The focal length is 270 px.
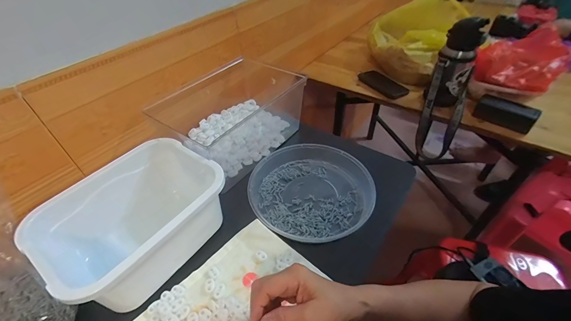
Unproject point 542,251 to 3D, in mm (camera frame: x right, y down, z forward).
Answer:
(930, 329, 989)

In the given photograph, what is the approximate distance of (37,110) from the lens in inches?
16.68

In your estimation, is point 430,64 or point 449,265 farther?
point 430,64

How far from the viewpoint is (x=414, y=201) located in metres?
1.47

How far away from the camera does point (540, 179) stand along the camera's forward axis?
1.19m

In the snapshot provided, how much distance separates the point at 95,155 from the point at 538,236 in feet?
4.51

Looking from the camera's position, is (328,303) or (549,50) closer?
(328,303)

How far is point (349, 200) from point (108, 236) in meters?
0.44

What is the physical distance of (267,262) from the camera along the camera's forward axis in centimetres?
44.2

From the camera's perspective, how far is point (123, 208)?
49.5 cm

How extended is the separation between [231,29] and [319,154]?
381mm

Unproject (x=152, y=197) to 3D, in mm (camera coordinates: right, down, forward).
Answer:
(-257, 71, 527)

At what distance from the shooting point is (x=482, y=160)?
1476 millimetres

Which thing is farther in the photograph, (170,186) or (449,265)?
(449,265)

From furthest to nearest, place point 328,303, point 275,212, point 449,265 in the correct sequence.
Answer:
point 449,265 → point 275,212 → point 328,303

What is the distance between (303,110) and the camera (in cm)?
149.4

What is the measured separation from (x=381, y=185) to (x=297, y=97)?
0.32 m

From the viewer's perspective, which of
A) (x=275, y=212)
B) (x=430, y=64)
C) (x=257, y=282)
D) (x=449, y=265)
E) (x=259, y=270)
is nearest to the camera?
(x=257, y=282)

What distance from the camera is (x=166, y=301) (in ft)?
1.32

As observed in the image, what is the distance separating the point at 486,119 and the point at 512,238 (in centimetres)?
60.0

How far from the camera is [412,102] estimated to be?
81.5 cm

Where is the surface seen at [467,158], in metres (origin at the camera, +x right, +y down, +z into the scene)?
(0.975, -0.011, 1.465)

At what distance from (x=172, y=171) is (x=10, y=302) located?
0.28 m
